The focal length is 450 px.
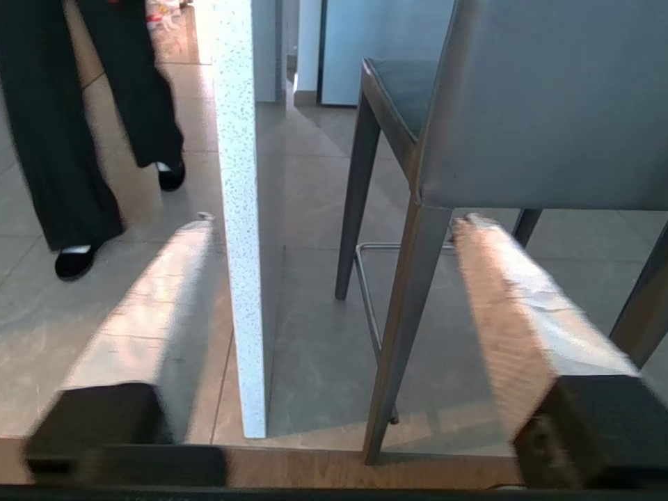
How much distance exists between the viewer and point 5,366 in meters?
0.865

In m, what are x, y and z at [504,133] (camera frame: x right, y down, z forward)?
(0.157, -0.108, 0.429)

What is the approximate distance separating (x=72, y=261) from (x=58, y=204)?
151mm

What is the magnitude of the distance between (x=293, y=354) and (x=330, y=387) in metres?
0.114

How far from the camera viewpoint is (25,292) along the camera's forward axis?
1.031 meters

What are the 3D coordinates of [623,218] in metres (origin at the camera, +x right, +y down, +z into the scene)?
(0.948, -0.103, 1.545)

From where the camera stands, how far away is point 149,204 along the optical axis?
138.3cm

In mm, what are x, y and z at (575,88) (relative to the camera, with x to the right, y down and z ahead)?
(210, -141, 409)

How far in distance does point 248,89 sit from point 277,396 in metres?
0.631

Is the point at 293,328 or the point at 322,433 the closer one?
the point at 322,433

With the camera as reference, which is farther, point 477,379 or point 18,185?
point 18,185

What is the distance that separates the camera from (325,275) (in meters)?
1.183

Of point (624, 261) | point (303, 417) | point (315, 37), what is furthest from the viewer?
point (315, 37)

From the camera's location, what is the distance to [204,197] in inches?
56.98

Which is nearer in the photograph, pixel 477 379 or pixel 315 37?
pixel 477 379

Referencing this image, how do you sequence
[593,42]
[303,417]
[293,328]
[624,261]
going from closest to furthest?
[593,42]
[303,417]
[293,328]
[624,261]

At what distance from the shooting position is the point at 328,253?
126.3 cm

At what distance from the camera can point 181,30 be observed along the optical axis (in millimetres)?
3244

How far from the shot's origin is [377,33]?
6.579 ft

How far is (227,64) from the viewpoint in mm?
410

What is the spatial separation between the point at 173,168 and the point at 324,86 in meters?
1.025

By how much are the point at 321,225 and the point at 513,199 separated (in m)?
0.924

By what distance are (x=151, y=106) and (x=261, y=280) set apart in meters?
0.862
